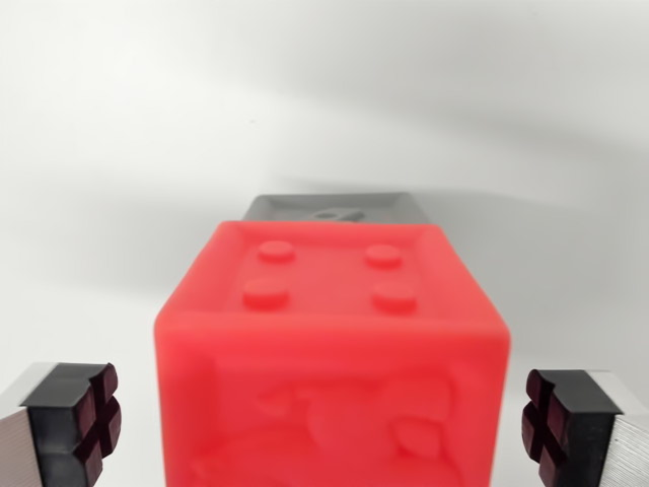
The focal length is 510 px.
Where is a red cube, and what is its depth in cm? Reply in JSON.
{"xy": [332, 354], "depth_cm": 8.1}
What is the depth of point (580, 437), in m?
0.091
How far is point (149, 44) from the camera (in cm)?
16.6
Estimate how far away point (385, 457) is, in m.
0.086
